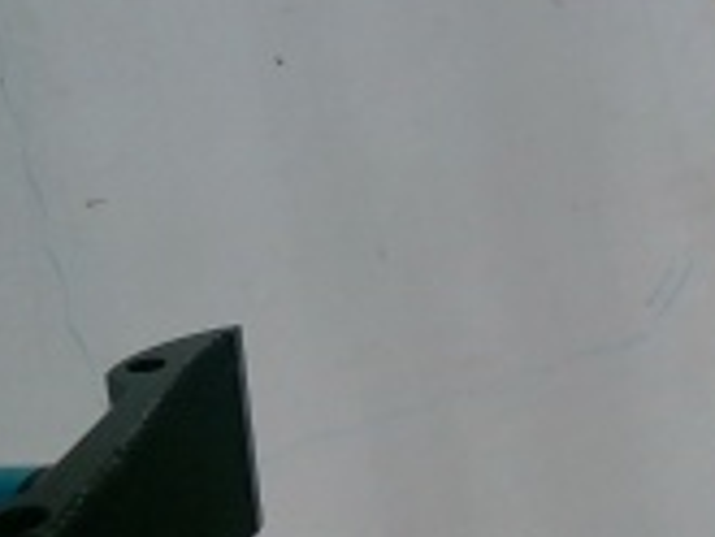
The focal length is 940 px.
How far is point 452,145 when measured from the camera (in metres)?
0.269

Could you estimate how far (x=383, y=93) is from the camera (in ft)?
0.876

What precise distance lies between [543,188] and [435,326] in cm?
5.2

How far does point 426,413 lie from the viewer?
265 mm

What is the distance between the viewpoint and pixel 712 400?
27.8 centimetres

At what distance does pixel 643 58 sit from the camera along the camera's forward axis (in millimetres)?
280

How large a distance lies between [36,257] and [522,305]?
12.9cm

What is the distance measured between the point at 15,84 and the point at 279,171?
67 millimetres

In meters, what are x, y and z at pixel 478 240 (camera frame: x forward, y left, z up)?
(0.269, -0.036, 0.008)

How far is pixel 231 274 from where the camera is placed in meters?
0.259

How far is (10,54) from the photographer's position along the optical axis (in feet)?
0.830

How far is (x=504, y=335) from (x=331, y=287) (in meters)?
0.052

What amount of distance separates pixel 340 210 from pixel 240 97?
0.039 metres

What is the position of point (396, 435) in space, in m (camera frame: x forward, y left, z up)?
(0.263, -0.012, -0.047)

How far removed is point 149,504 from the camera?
0.082m

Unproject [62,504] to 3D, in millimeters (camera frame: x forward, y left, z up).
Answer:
(72, 21, -17)

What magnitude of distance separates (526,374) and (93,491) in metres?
0.208

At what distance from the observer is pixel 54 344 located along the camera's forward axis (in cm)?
25.1
